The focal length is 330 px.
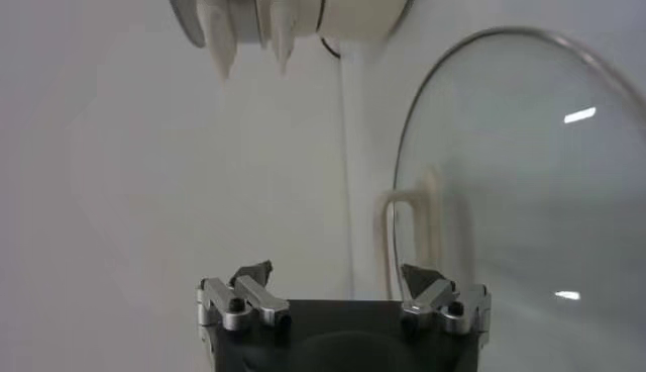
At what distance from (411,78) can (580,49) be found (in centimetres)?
19.0

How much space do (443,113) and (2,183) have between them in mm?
727

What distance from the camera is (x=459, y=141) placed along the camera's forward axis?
0.264 meters

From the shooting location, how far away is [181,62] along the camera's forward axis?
623 millimetres

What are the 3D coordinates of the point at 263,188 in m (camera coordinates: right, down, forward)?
(-0.116, 0.004, 0.626)

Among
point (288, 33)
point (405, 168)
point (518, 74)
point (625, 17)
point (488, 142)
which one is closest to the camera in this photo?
point (625, 17)

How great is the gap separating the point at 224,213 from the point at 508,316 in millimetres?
503

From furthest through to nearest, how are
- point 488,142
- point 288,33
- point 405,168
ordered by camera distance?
point 405,168 > point 288,33 > point 488,142

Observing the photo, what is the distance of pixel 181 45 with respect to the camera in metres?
0.624

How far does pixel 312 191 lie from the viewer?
2.093ft

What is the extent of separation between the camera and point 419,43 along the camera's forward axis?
12.57 inches

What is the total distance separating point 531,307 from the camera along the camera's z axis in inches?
7.86

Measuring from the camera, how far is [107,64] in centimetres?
60.8

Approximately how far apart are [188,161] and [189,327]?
29.8cm

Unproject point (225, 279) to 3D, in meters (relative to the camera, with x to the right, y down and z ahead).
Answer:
(-0.182, 0.166, 0.608)

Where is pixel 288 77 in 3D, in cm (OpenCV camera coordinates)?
(-7.1, -21.4, 64.6)

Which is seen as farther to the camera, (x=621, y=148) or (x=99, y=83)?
(x=99, y=83)

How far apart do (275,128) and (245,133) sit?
0.056 meters

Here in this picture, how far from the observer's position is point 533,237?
0.195m

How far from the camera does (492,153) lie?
0.226 m

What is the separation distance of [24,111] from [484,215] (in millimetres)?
757

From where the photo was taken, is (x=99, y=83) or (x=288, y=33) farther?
(x=99, y=83)

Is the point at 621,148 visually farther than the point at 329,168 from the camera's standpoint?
No
